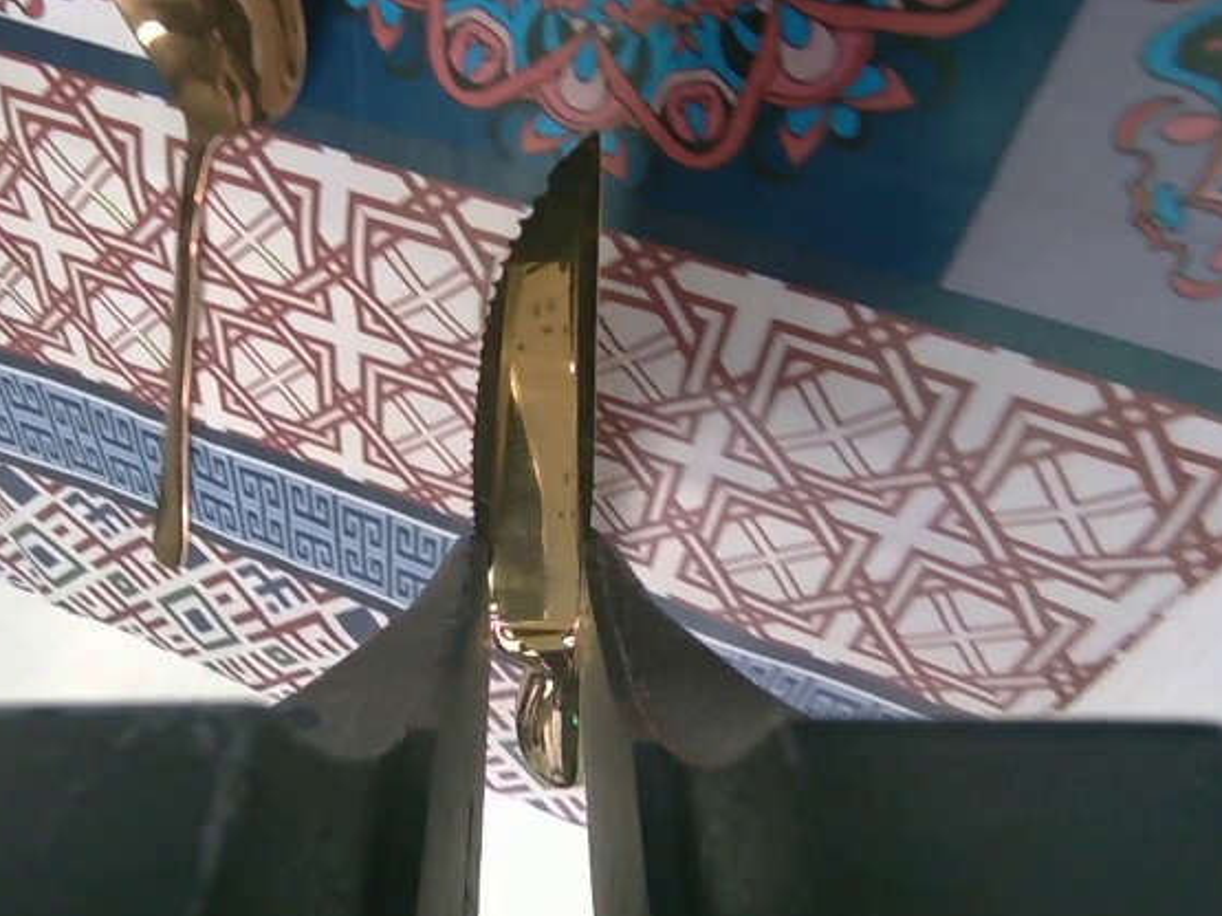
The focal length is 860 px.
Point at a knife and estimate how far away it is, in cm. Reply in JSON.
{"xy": [544, 463], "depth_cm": 13.1}
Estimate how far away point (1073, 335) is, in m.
0.12
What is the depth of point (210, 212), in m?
0.17
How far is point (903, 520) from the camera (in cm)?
15.5
